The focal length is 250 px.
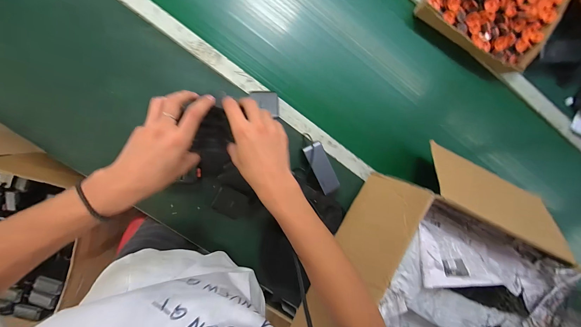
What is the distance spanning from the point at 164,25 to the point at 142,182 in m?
0.469

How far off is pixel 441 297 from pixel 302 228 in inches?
17.46

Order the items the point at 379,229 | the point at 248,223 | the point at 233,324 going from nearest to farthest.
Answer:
the point at 233,324, the point at 379,229, the point at 248,223

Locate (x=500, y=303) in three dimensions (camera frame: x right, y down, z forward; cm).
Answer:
(49.1, 32.6, 57.3)

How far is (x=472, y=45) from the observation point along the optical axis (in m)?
0.624

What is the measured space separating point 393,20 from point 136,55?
2.251ft

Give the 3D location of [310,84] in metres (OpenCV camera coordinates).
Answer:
(0.068, -0.266, 0.828)

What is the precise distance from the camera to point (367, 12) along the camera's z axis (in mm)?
696

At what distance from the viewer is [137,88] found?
2.114 feet

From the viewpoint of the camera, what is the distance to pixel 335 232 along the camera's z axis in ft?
2.195

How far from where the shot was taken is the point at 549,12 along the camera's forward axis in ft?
1.999

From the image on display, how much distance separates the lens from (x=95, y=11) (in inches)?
22.02

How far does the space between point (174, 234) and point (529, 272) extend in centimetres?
90.3

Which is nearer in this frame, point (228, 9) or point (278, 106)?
point (278, 106)

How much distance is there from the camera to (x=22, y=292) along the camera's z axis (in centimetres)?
83.9

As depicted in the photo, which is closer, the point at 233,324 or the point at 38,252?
the point at 38,252

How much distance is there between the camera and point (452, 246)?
0.504 m

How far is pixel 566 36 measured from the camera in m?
0.639

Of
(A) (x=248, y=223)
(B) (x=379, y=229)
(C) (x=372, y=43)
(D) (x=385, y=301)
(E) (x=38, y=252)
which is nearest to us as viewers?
(E) (x=38, y=252)

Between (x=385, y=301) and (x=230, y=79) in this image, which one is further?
(x=230, y=79)

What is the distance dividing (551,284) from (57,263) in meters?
1.541

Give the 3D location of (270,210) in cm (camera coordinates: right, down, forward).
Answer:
(-2.8, 6.5, 34.5)

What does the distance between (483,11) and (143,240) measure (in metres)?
0.987
